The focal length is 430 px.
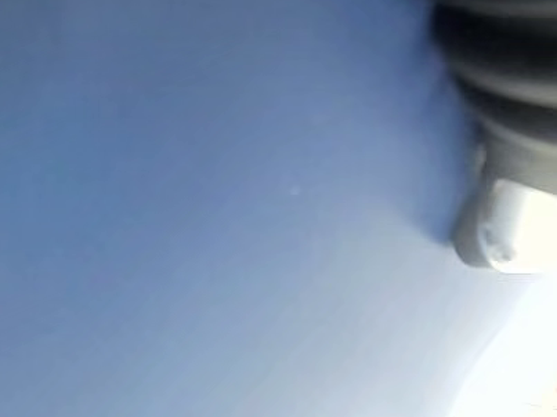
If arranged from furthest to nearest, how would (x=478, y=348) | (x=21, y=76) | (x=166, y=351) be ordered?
(x=478, y=348)
(x=166, y=351)
(x=21, y=76)

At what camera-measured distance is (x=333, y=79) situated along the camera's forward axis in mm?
81

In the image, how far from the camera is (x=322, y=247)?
0.094 metres

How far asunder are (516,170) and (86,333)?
9.2cm

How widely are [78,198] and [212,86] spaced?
0.029 metres

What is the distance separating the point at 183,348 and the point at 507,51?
0.080 metres

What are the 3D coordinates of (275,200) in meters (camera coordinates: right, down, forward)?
(-0.001, -0.002, 0.085)

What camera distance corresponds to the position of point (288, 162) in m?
0.083

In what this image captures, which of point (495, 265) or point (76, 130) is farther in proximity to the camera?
point (495, 265)

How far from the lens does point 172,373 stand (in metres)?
0.088

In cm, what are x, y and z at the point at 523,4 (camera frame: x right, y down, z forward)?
(3.6, -3.0, 6.5)

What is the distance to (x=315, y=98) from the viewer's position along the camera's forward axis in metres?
0.081

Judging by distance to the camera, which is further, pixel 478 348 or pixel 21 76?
pixel 478 348

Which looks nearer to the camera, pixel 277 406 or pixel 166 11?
pixel 166 11

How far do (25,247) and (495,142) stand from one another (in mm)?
92

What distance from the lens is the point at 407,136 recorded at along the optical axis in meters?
0.093

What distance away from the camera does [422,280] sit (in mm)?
114

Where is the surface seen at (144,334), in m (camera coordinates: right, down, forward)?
(-0.026, 0.024, 0.083)

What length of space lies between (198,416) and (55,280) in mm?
44

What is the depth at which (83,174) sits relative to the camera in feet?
0.225

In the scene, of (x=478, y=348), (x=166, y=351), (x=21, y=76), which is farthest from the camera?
(x=478, y=348)

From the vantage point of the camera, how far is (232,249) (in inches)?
3.34

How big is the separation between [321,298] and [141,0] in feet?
0.229
